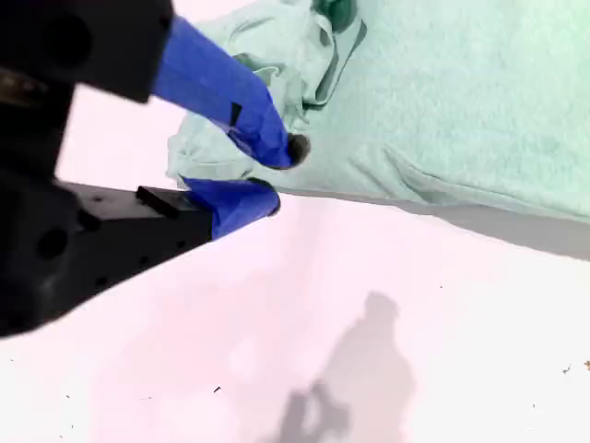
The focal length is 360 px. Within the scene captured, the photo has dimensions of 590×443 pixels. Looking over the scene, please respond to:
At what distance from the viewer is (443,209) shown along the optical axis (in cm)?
15.0

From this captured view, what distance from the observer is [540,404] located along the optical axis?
12.3cm
